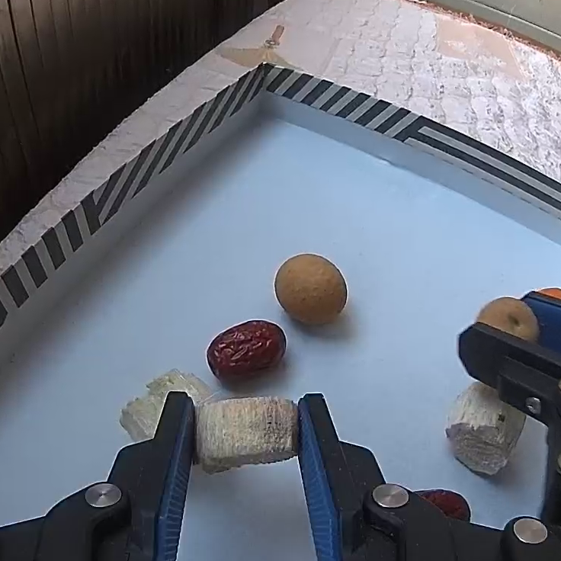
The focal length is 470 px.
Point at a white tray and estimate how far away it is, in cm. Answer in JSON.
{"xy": [493, 158], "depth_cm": 22.1}
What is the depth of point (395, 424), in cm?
16.3
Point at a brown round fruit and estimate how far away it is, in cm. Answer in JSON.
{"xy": [310, 288], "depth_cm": 17.1}
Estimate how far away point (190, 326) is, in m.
0.184
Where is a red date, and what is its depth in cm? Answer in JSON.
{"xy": [247, 349], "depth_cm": 16.2}
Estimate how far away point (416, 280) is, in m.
0.205
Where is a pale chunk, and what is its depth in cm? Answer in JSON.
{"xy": [485, 437], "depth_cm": 13.7}
